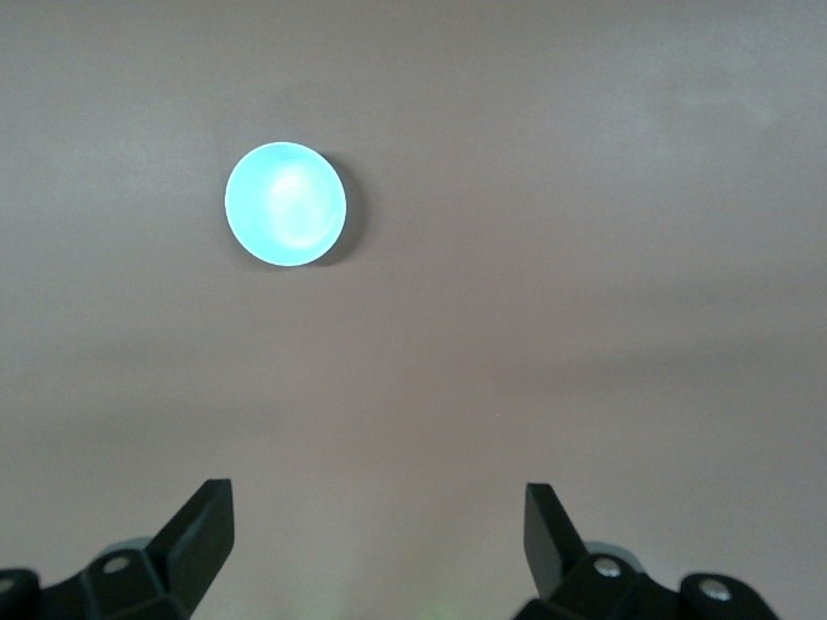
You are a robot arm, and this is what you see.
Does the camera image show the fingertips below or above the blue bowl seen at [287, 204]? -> below
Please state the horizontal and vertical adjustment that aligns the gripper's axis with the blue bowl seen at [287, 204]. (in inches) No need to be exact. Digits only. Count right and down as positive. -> [-5, -5]
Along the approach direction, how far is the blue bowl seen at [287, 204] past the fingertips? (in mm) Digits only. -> 387
